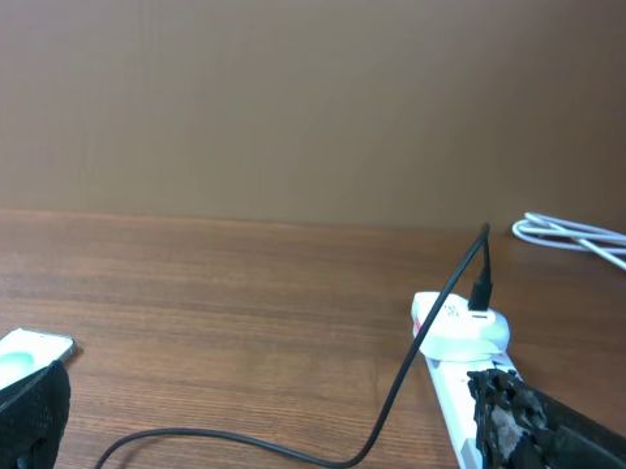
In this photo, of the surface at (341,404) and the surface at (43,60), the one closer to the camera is the surface at (341,404).
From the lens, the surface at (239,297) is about forty-five centimetres away.
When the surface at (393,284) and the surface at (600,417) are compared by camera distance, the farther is the surface at (393,284).
